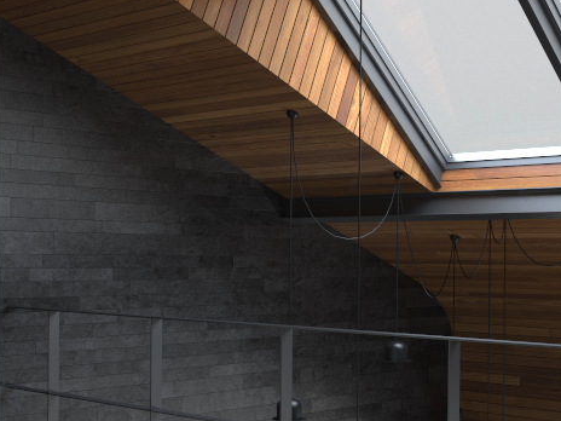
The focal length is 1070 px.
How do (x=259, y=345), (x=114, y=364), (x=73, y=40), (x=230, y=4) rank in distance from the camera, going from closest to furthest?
1. (x=230, y=4)
2. (x=73, y=40)
3. (x=114, y=364)
4. (x=259, y=345)

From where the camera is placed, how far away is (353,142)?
6.78 m

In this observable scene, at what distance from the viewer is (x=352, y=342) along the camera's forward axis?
28.5ft

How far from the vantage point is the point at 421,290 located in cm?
937

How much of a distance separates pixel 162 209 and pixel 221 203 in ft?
1.79

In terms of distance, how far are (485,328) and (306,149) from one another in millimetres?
3171

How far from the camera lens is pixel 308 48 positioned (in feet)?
20.9

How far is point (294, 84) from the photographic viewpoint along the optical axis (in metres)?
6.28

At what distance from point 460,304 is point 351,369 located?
1335 mm

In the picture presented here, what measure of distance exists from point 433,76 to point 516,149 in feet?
2.39

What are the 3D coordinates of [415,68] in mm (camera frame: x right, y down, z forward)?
(848, -890, 6760)

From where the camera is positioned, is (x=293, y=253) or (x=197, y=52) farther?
(x=293, y=253)

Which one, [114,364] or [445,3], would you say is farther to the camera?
[114,364]

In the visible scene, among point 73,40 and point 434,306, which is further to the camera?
point 434,306

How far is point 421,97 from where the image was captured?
6.94m

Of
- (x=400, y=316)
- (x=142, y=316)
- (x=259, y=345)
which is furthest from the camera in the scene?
(x=400, y=316)

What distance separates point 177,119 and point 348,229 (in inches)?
74.5

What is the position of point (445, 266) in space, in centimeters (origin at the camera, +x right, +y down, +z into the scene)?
(135, 46, 870)

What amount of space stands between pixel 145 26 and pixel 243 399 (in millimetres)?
3025

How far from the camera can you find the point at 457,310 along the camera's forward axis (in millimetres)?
9492

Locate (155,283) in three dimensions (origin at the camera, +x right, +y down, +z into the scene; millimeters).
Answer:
(-844, 496, 7258)

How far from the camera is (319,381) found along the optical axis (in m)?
8.40

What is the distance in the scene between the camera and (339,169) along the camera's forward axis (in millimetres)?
7304
